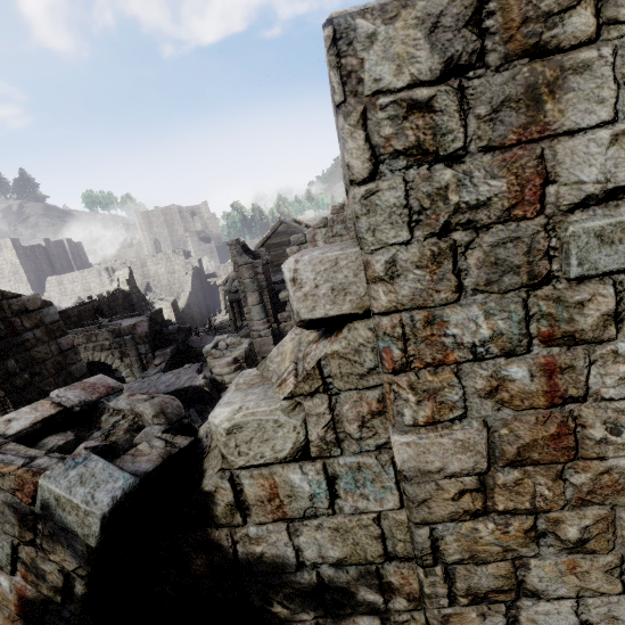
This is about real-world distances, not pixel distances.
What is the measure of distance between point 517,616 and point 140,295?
2946cm

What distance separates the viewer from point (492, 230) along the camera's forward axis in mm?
1730

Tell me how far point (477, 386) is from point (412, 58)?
1577mm

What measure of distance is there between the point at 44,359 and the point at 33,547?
32.6 feet

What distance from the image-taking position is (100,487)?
2.18 m

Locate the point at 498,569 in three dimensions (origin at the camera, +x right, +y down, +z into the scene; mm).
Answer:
(1139, 1581, 2184)

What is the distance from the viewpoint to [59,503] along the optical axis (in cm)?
212

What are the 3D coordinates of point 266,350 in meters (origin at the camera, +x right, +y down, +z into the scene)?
(-2.09, 1.75, 16.72)

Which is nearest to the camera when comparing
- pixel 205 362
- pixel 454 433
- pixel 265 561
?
pixel 454 433

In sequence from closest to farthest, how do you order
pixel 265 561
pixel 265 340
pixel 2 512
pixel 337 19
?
pixel 337 19
pixel 2 512
pixel 265 561
pixel 265 340

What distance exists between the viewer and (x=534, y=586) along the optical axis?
7.20 ft

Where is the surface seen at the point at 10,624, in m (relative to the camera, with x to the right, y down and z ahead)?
(-2.12, 2.20, 2.50)

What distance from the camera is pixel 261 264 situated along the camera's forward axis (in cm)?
1631

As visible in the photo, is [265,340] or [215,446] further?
[265,340]

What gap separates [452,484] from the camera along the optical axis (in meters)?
2.07

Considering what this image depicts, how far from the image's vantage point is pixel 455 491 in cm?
207

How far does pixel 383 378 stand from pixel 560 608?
6.08 ft

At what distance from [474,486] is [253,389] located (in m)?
1.56

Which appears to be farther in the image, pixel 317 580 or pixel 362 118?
pixel 317 580

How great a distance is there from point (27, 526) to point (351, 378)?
224 centimetres

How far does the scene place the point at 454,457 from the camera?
6.57 ft

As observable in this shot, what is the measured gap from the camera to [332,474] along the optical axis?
2.50m
